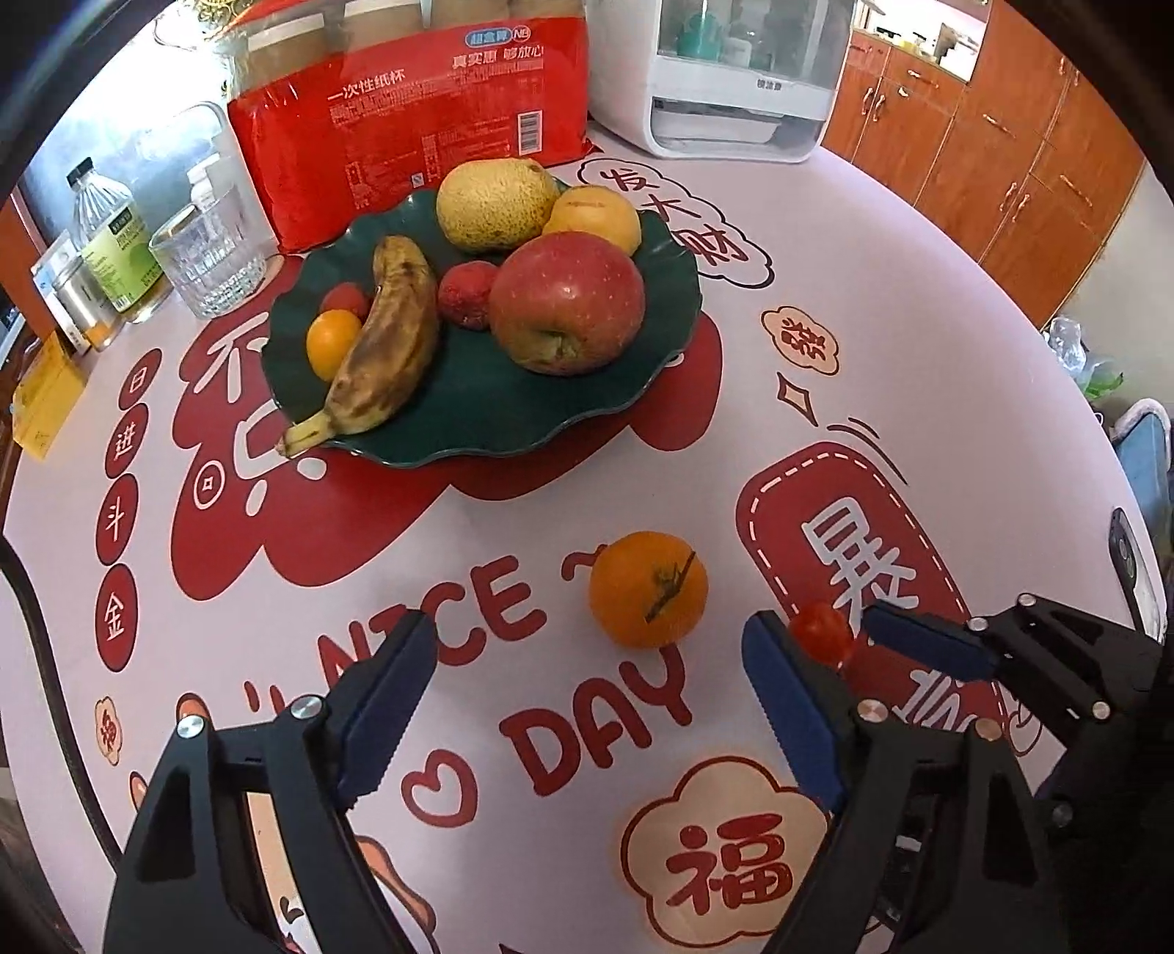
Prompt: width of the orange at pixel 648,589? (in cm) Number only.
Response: 3.9

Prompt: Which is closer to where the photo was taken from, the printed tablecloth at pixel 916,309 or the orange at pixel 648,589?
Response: orange

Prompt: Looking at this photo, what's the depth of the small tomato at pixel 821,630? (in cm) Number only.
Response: 14.0

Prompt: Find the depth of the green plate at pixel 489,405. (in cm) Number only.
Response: 19.1

